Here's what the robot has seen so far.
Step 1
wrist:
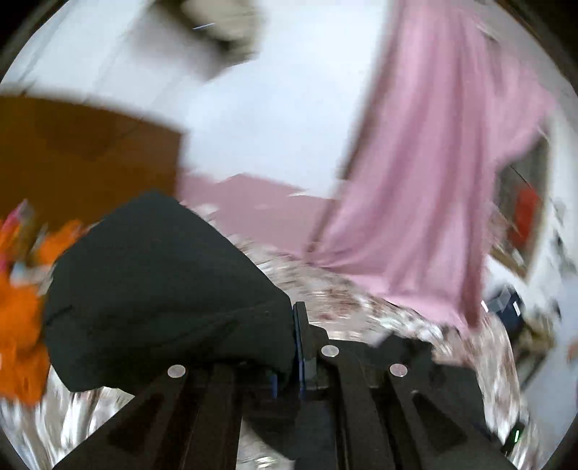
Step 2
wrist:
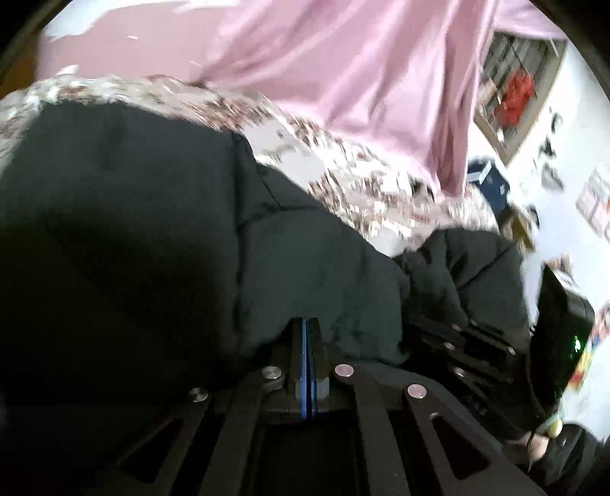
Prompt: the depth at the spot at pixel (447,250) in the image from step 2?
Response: Approx. 24.5cm.

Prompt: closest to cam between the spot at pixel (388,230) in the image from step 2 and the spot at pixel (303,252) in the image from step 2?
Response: The spot at pixel (303,252) in the image from step 2.

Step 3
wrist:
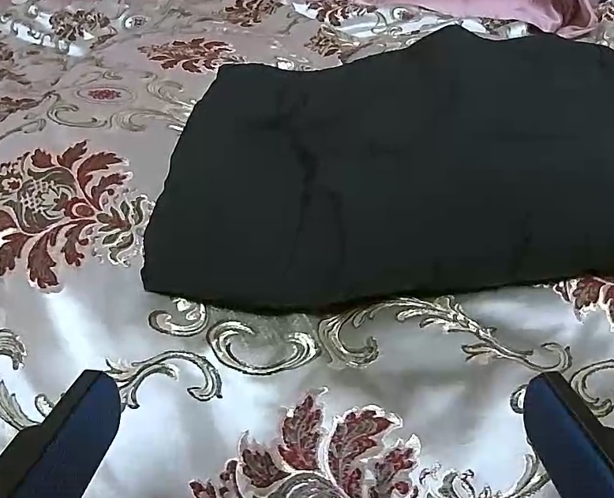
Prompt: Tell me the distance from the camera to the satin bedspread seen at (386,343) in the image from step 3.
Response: Approx. 32.2cm.

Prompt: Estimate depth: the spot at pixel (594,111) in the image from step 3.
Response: Approx. 34.1cm.

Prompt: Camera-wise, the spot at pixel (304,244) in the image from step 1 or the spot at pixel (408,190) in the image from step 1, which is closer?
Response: The spot at pixel (408,190) in the image from step 1.

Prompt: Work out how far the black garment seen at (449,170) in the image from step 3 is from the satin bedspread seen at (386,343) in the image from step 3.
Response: Approx. 12.3cm.

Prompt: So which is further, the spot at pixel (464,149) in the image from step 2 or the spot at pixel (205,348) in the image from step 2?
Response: The spot at pixel (464,149) in the image from step 2.

